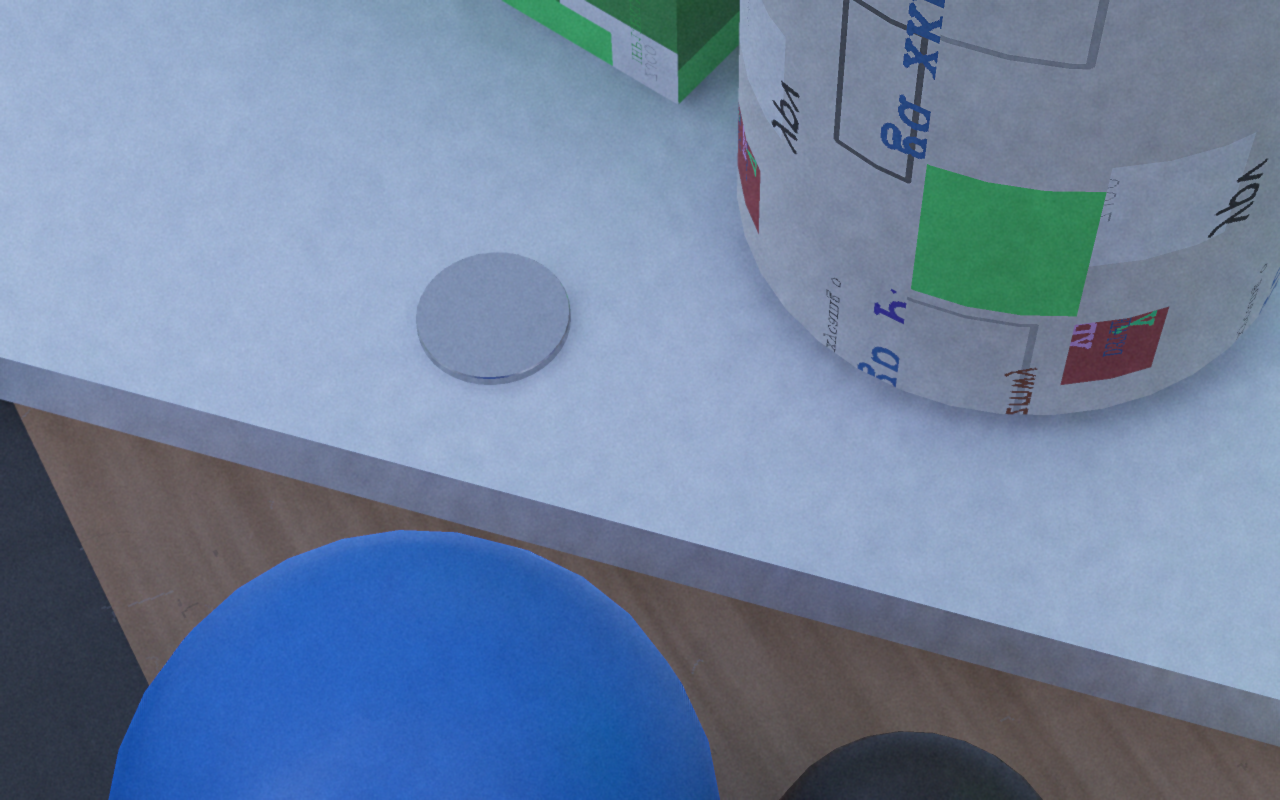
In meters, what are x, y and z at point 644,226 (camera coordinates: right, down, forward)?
(0.001, -0.027, 0.340)

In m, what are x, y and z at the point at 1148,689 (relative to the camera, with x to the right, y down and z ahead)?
(0.070, 0.040, 0.303)

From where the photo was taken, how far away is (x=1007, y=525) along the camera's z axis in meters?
0.310

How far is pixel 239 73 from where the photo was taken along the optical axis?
14.13 inches

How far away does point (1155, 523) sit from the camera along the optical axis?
30.9 cm

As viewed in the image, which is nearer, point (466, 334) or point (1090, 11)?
point (1090, 11)

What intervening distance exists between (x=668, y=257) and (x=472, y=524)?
1.99 inches

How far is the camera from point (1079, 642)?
0.299 m

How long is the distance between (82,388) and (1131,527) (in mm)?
155

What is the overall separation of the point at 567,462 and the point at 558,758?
8.8 cm

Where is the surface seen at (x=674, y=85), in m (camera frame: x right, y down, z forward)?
(0.005, -0.050, 0.348)

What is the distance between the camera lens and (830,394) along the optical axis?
32.2 centimetres

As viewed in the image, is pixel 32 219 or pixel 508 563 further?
pixel 32 219

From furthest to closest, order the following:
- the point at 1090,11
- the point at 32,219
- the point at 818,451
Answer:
the point at 32,219 → the point at 818,451 → the point at 1090,11

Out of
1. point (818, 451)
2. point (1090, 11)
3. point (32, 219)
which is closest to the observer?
point (1090, 11)

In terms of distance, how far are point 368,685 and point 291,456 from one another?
3.87 inches

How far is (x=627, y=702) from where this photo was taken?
0.244m

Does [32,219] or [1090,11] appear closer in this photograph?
[1090,11]

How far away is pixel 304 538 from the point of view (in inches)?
12.87

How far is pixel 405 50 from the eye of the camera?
0.361 m

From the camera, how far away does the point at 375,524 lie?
1.075ft

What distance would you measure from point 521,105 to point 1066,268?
106 mm

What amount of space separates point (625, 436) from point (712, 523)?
19mm
